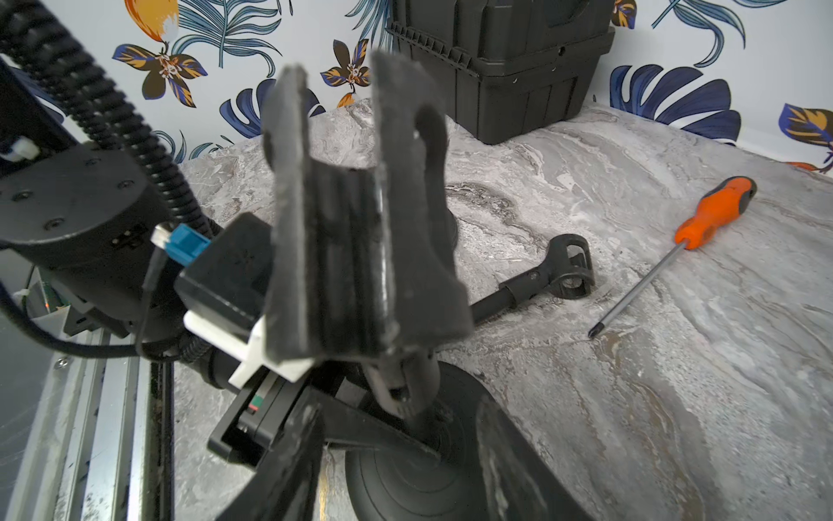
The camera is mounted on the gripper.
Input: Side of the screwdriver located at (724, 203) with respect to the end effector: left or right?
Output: The answer is right.
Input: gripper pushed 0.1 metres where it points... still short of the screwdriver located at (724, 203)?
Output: Yes
